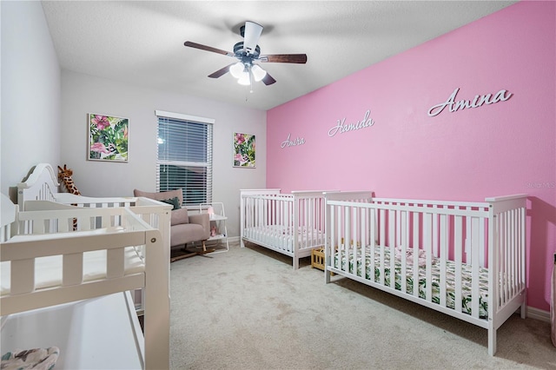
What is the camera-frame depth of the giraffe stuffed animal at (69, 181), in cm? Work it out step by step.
Edges: (64, 164), (74, 194)
Physical span parallel to the image plane ~ 35.7 cm
Span in pixels = sqrt((74 - 64)**2 + (194 - 164)**2) = 32 px
Focal length ~ 250 px
Depth = focal length * physical span / span in pixels = 250 * 35.7 / 32 = 278.9 cm
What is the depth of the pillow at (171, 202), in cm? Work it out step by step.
Edges: (160, 201), (178, 197)
Physical span parallel to the image plane ~ 23.6 cm
Span in pixels = sqrt((178 - 160)**2 + (201 - 197)**2) = 18 px
Depth = focal length * physical span / span in pixels = 250 * 23.6 / 18 = 327.8 cm
